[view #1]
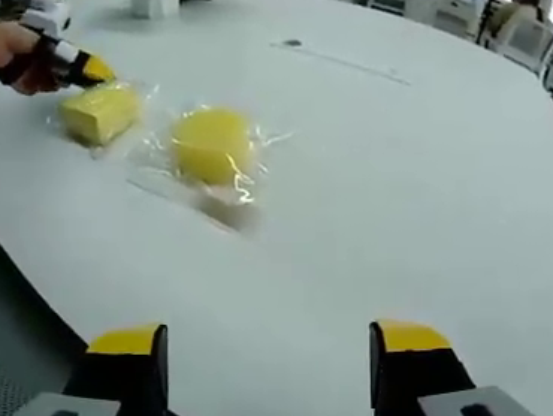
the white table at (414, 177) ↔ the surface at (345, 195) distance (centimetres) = 9.3
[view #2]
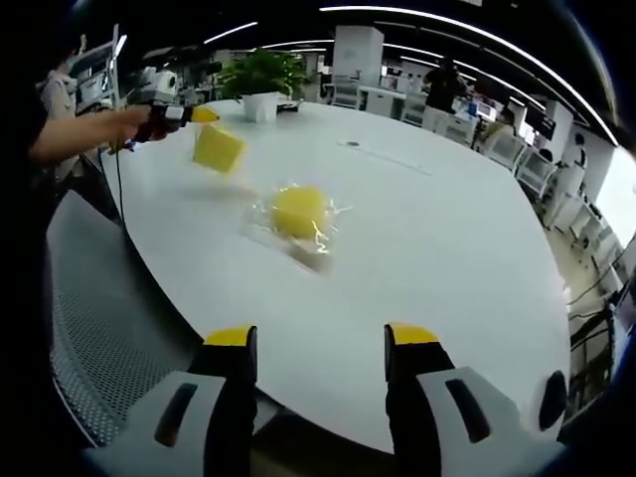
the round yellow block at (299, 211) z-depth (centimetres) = 28.0
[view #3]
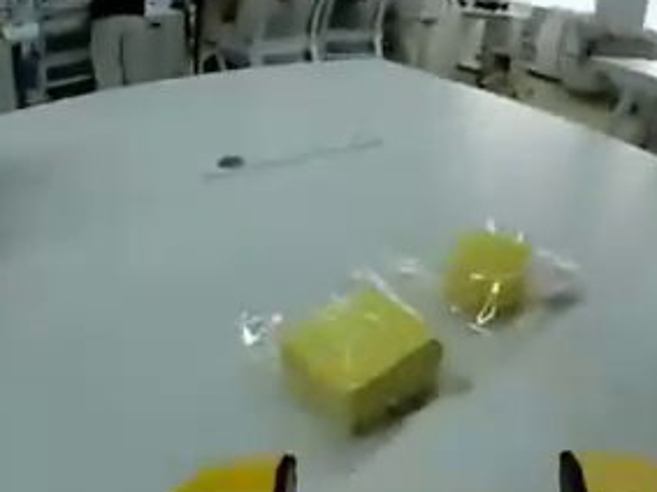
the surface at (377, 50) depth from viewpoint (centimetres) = 333.2
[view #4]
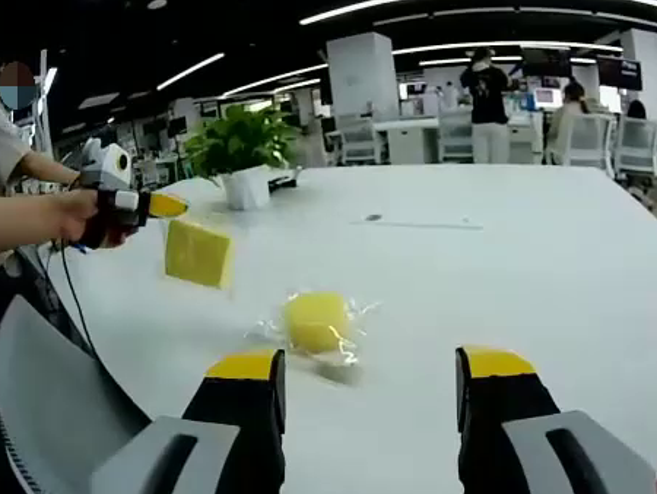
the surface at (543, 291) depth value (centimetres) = 34.1
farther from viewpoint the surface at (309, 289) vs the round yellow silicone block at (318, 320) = surface at (309, 289)
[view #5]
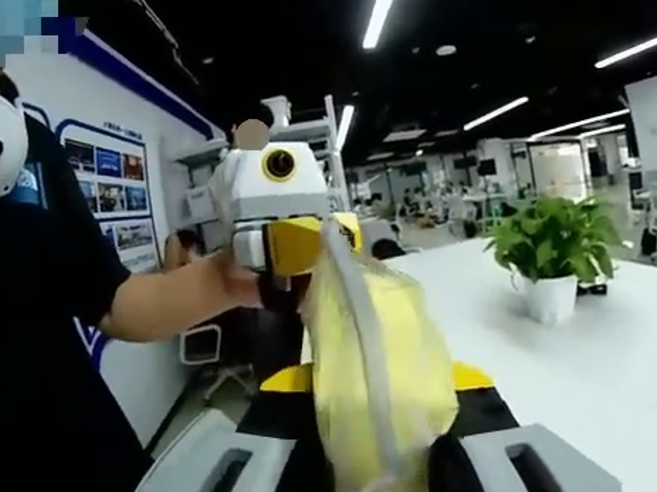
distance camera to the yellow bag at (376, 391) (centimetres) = 7.0
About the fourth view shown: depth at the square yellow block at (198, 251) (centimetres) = 34.7
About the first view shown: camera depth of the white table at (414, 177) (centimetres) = 33.0
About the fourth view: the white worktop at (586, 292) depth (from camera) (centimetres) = 30.6
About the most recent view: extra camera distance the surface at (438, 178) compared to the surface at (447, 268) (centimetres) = 405.3
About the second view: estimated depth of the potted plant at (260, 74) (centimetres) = 58.5
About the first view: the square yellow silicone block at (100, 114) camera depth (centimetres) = 30.9
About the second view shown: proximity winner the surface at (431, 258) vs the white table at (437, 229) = surface at (431, 258)
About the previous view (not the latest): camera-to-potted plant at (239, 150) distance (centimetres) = 83.6
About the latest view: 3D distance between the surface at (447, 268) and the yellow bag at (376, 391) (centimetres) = 135.4
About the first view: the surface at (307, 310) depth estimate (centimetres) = 22.5
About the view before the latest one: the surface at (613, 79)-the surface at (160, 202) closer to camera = surface at (160, 202)
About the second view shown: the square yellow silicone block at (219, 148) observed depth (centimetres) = 31.2
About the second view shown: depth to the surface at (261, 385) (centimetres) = 15.7
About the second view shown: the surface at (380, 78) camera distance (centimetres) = 410.9
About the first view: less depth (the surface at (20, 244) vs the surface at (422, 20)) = surface at (20, 244)
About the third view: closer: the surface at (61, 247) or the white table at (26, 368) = white table at (26, 368)
